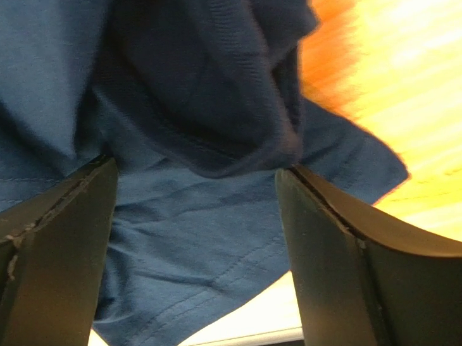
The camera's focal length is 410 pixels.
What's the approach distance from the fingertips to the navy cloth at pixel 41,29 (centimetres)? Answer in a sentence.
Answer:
For the fingertips to be even with the navy cloth at pixel 41,29, the arm must advance 1.8cm.
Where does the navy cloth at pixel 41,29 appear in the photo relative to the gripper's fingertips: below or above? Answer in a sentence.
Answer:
The navy cloth at pixel 41,29 appears above the gripper's fingertips in the photo.
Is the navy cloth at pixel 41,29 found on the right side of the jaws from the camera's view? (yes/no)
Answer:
no
